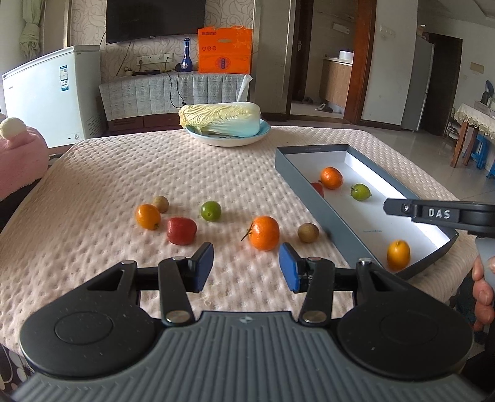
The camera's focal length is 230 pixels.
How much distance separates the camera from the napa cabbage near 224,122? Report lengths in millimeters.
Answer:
Roughly 503 millimeters.
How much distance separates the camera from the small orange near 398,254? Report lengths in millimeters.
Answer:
Roughly 215 millimeters.
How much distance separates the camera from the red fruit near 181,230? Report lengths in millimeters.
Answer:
Roughly 249 millimeters.
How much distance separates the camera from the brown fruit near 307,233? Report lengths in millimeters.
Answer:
Roughly 266 millimeters.
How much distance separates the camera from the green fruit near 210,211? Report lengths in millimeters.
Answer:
Roughly 289 millimeters.
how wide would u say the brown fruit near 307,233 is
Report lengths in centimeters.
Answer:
Roughly 2.7 centimeters.
